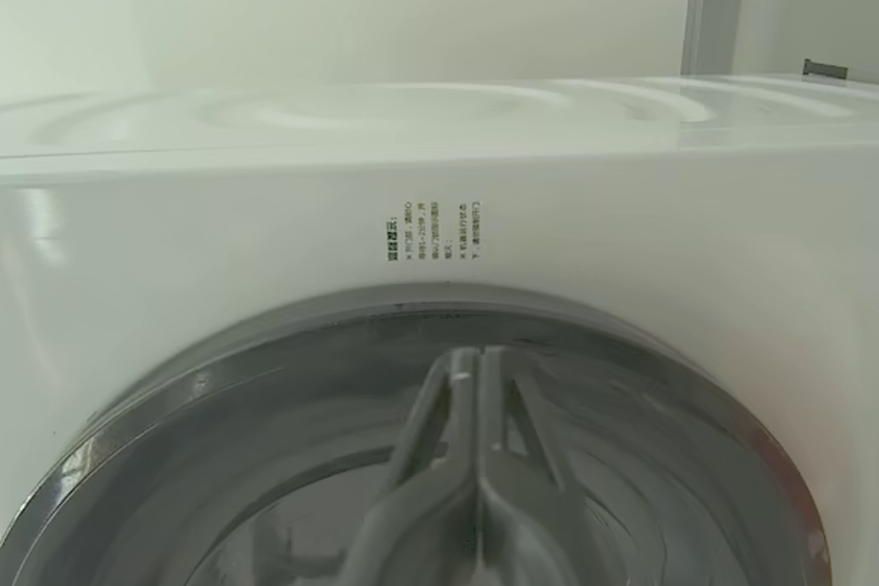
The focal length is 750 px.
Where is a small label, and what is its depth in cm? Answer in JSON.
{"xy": [431, 231], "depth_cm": 36.3}
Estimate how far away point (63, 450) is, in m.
0.38
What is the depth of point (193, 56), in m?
0.83
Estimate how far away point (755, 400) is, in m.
0.43
